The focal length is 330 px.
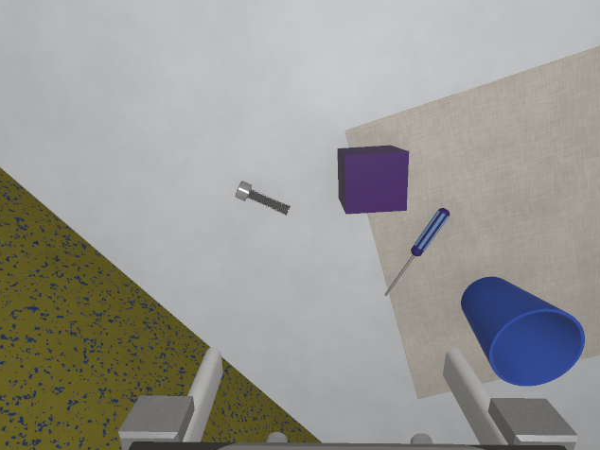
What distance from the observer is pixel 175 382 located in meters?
0.65

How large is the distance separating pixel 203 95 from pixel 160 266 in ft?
0.64

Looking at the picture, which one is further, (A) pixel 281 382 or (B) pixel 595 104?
(A) pixel 281 382

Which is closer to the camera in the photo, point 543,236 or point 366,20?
point 366,20

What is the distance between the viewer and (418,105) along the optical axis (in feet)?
1.07

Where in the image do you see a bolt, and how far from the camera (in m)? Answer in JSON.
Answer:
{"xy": [262, 199], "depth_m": 0.344}

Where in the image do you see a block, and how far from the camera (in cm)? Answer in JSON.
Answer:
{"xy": [373, 179], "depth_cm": 28.9}

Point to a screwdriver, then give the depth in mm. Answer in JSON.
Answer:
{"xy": [425, 239], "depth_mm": 357}

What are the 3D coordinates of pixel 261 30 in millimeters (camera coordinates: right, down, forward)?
(-35, -179, 307)

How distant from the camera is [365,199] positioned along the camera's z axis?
0.29 meters

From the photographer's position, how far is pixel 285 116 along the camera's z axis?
13.02 inches

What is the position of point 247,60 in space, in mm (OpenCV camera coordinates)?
(-49, -156, 315)

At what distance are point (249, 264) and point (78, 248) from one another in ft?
1.63

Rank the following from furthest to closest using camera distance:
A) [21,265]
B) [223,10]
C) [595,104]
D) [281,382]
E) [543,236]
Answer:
[21,265], [281,382], [543,236], [595,104], [223,10]

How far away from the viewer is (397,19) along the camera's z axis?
30.4cm

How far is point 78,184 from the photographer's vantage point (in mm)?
353

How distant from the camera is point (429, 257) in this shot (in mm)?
377

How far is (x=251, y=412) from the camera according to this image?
76.1cm

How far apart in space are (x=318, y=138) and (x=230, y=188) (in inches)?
4.17

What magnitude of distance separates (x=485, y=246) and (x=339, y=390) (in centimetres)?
25.8

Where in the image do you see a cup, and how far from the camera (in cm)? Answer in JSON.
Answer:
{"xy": [526, 338], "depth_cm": 36.2}
